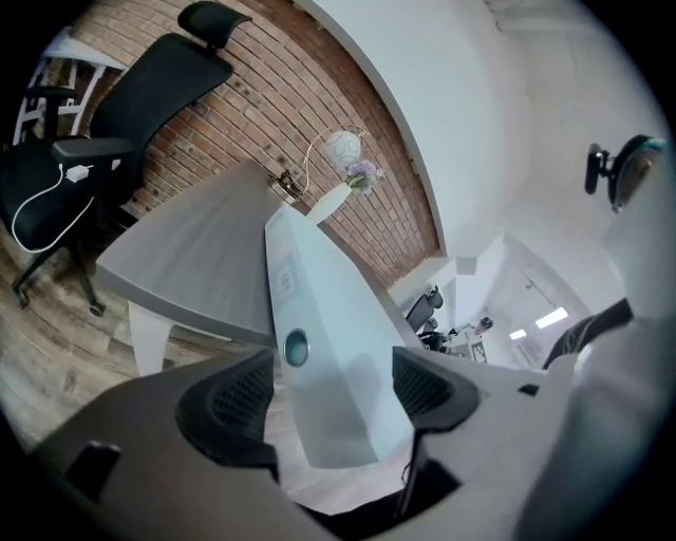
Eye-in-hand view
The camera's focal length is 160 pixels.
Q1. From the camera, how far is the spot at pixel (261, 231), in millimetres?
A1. 268

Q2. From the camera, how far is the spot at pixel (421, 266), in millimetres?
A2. 1614

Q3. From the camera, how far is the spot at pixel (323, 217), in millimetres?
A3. 652

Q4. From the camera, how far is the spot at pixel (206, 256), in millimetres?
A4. 136

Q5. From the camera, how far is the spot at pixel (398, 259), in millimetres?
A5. 1470

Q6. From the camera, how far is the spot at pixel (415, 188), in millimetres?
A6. 1017

